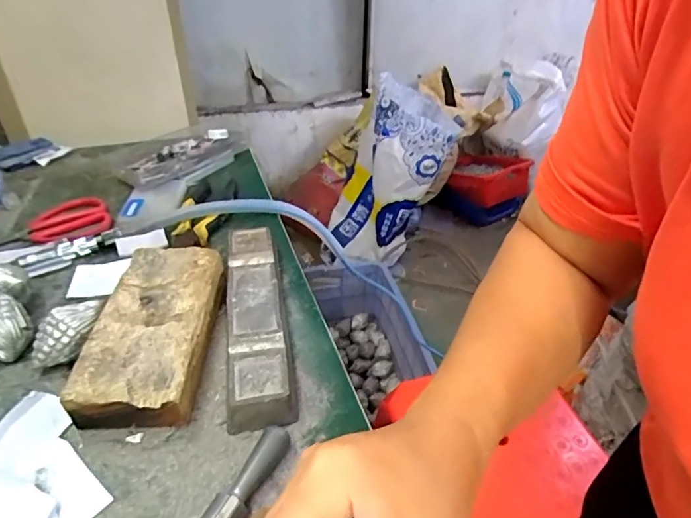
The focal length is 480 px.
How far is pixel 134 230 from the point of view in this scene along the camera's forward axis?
0.584m

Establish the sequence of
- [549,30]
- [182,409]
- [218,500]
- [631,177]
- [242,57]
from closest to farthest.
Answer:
1. [631,177]
2. [218,500]
3. [182,409]
4. [242,57]
5. [549,30]

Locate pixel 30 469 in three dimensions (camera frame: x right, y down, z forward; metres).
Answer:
(-0.228, 0.154, 0.374)

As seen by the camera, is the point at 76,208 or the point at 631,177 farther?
the point at 76,208

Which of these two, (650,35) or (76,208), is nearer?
(650,35)

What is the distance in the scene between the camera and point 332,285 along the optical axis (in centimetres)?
129.2

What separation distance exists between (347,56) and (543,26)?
75.6 centimetres

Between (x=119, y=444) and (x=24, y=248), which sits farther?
(x=24, y=248)

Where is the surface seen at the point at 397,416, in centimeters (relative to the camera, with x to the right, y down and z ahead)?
(8.0, 24.1, 72.5)

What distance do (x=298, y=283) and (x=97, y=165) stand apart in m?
0.389

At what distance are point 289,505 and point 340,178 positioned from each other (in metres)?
1.545

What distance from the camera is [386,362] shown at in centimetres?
124.8

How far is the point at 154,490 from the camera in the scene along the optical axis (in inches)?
14.29

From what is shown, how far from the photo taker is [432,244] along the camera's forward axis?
1.699 m

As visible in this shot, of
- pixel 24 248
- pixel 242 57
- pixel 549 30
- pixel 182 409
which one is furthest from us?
pixel 549 30

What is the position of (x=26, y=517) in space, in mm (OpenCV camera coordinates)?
(-213, 174, 344)

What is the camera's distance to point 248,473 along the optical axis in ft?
1.144

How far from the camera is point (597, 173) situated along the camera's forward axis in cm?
23.6

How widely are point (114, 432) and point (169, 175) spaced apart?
0.379 meters

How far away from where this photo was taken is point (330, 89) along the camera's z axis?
1.729 meters

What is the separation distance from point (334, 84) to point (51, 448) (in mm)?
1534

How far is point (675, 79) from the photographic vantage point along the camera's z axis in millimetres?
179

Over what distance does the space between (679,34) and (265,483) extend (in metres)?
0.364
